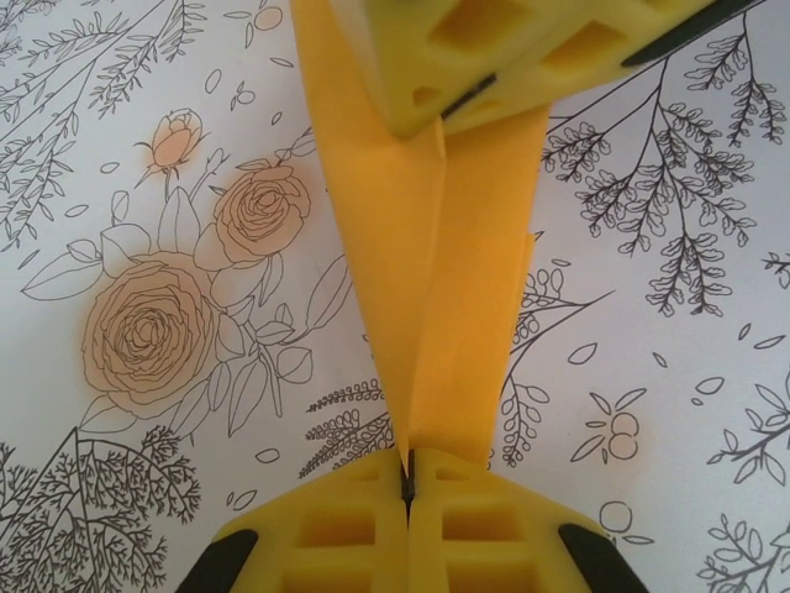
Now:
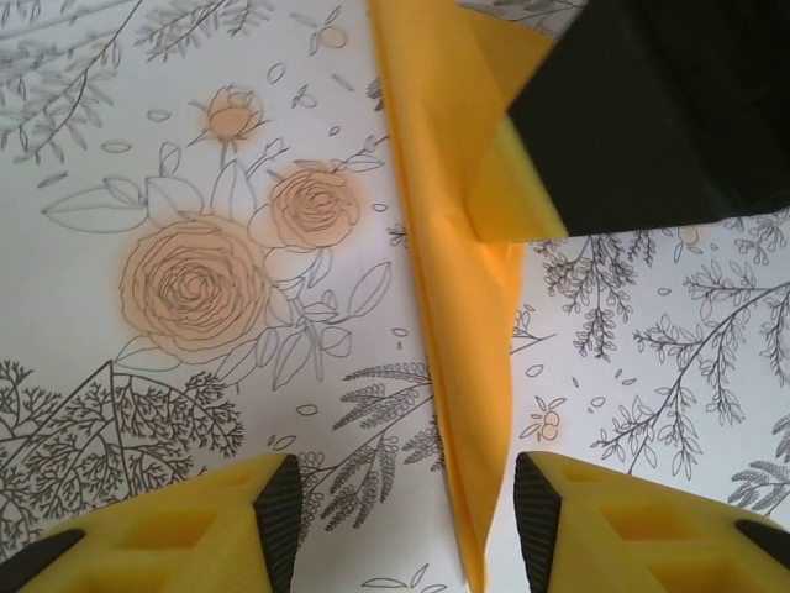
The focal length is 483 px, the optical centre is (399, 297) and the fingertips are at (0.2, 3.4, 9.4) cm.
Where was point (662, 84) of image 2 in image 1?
out of view
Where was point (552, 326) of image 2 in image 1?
[604, 281]
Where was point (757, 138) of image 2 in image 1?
out of view
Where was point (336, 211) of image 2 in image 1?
[284, 209]
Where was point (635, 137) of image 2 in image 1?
out of view
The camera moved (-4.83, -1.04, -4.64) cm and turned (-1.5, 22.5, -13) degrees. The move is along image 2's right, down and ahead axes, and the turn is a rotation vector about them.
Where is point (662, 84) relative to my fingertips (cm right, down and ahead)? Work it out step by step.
Same point in image 1: out of view, so can't triangulate
Depth ≈ 10.0 cm
Right of the camera = (x - centre x) * depth / focal length = (662 - 399) * 10.0 / 483 = 5.4 cm
Down from the camera = (y - centre y) * depth / focal length = (84 - 297) * 10.0 / 483 = -4.4 cm
From the fingertips = (right, down, depth) - fingertips = (5.4, -4.4, 10.0) - (0.2, 3.4, 9.4) = (5.2, -7.8, 0.6) cm
Between the fingers? no
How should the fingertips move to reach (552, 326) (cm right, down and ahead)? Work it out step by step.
Same point in image 1: (604, 281)
Lens distortion: small
Corrected for the turn = (604, 281) rotated by (1.5, -22.5, 13) degrees = (405, 292)
Shift in x = 405 - 552 = -147 px
Pixels from centre = 405 - 399 = 6 px
Depth = (focal length * move right - pixels from centre * move ahead) / shift = (483 * (-4.83) - 6 * (-4.64)) / (-147) = (-2332.89 - (-27.84)) / (-147) = -2305.05 / (-147) = 15.7 cm
Right of the camera = (x - centre x) * depth / focal length = (552 - 399) * 15.7 / 483 = 5.0 cm
Down from the camera = (y - centre y) * depth / focal length = (326 - 297) * 15.7 / 483 = 0.9 cm
From the fingertips = (right, down, depth) - fingertips = (5.0, 0.9, 15.7) - (0.2, 3.4, 9.4) = (4.8, -2.5, 6.3) cm
Between the fingers? no
